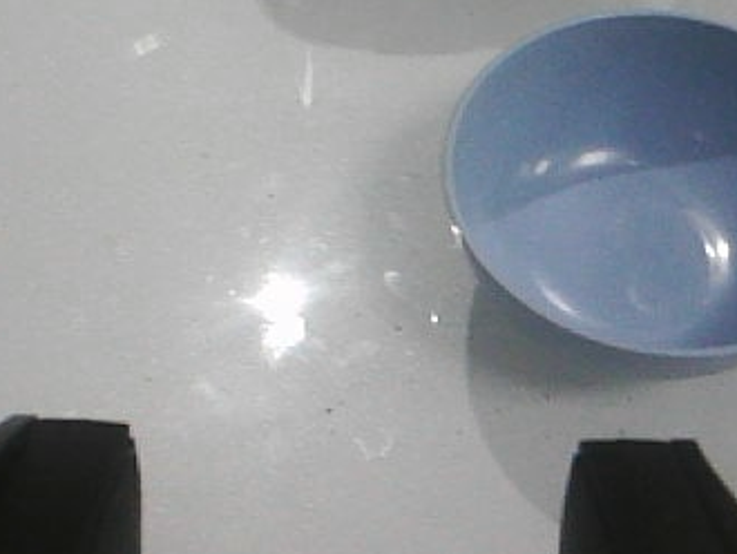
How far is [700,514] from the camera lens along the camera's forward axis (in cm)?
10.0

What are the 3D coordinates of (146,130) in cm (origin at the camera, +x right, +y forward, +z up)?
(-8.7, 42.6, 5.7)

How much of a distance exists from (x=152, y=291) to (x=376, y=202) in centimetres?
8.8

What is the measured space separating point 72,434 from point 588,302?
0.939ft

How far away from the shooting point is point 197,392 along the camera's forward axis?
0.366 meters

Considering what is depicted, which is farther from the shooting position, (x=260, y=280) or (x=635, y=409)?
(x=260, y=280)

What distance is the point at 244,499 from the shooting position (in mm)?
346

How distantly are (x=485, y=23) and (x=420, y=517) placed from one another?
8.45 inches

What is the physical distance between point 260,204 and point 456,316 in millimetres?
86

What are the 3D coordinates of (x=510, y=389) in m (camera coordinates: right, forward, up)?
(0.047, 0.365, -0.037)

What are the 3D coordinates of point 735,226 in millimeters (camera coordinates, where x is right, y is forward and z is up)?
(129, 385, 18)

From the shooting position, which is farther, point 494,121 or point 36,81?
point 36,81

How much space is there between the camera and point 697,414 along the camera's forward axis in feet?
1.181

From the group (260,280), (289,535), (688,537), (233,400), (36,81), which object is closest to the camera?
(688,537)

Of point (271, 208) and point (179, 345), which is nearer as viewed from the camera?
point (179, 345)

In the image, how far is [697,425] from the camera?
1.173 feet

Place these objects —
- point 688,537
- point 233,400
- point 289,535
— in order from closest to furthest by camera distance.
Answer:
point 688,537 → point 289,535 → point 233,400

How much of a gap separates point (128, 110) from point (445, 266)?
0.143m

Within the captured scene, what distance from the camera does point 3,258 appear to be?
15.60 inches

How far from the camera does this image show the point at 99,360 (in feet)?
1.225

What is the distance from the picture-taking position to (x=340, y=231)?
40.0cm

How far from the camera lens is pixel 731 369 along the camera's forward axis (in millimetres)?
333

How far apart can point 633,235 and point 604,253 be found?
13 millimetres
